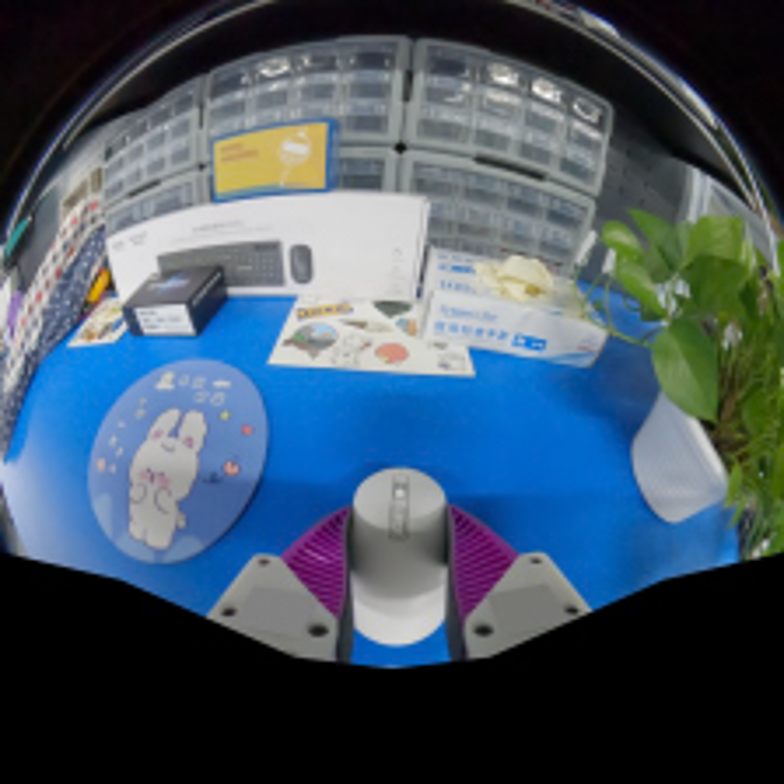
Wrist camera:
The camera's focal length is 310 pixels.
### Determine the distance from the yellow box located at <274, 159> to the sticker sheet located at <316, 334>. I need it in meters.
0.213 metres

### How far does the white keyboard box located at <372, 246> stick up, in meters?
0.134 metres

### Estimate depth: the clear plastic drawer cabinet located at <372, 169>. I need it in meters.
0.305 metres

